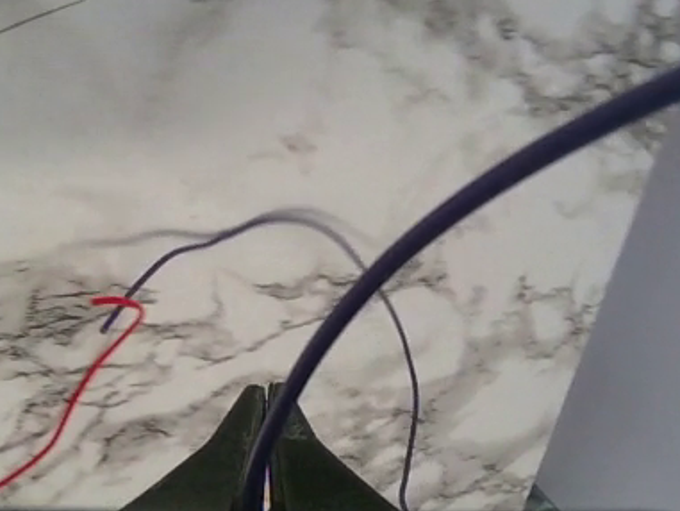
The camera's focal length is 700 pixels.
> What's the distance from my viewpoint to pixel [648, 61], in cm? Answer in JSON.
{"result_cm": 35.9}
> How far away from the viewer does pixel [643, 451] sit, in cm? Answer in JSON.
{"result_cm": 49.6}
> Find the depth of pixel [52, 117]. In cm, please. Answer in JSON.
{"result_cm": 17.6}
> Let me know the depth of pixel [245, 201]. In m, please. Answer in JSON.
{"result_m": 0.226}
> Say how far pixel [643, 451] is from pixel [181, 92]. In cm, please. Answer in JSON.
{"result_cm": 43.2}
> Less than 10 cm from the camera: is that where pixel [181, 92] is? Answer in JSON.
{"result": false}
